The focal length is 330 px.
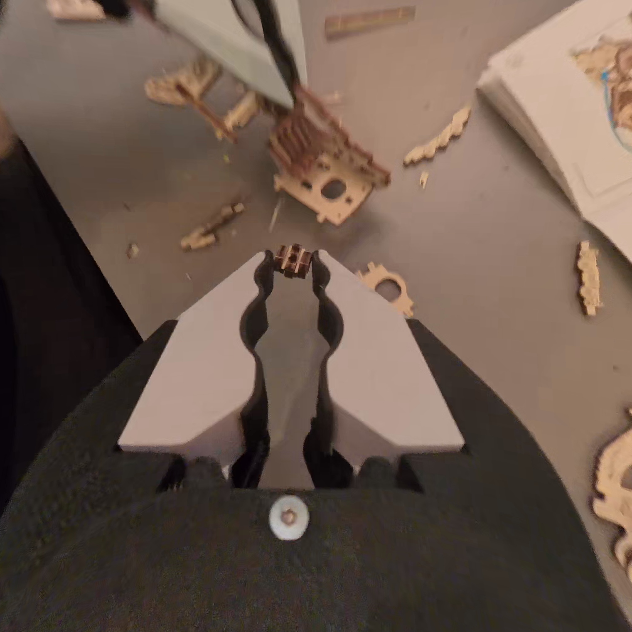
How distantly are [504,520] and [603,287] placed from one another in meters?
0.145

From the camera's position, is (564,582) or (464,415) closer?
(564,582)

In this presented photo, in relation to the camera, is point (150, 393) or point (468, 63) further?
point (468, 63)

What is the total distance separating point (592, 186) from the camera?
15.6 cm

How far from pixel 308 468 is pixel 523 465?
13.5 centimetres

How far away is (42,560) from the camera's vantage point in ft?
0.160

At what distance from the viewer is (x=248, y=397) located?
0.073 m

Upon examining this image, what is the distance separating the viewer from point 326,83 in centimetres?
19.8

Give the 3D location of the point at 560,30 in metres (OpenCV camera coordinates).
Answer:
(0.111, -0.131, 0.150)

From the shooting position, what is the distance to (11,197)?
0.270m

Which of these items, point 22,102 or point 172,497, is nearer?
point 172,497

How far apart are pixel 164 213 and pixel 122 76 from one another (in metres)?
0.134

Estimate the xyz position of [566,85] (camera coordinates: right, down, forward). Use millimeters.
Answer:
(113, -105, 151)

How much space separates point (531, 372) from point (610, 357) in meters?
0.030

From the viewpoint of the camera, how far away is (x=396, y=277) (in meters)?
0.177

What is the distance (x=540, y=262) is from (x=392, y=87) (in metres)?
0.126

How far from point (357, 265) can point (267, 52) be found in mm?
107

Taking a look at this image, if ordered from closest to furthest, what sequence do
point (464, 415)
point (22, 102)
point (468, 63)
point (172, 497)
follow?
point (172, 497) → point (464, 415) → point (468, 63) → point (22, 102)

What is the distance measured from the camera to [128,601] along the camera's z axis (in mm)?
43

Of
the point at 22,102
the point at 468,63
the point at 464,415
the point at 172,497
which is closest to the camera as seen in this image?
the point at 172,497

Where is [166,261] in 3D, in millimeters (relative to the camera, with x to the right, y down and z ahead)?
(-102, -38, 218)

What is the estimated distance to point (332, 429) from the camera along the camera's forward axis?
0.076m

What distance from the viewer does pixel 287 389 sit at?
189mm
